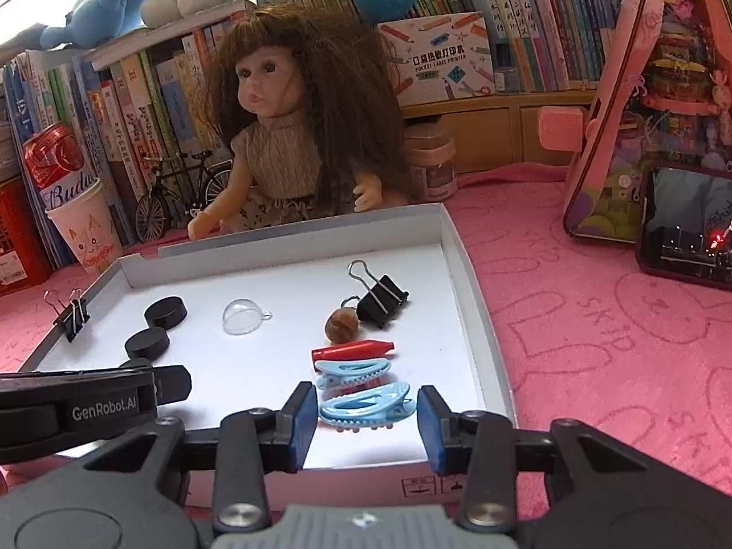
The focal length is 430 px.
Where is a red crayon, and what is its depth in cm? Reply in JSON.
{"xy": [366, 348], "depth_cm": 23.2}
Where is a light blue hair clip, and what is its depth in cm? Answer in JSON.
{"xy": [337, 374], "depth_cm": 21.3}
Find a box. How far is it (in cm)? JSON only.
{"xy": [442, 55], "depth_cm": 40.1}
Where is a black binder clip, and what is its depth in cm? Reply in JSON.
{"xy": [375, 309], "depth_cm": 26.4}
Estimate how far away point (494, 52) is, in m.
0.402
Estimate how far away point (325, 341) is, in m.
0.258
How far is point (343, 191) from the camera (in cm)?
37.0
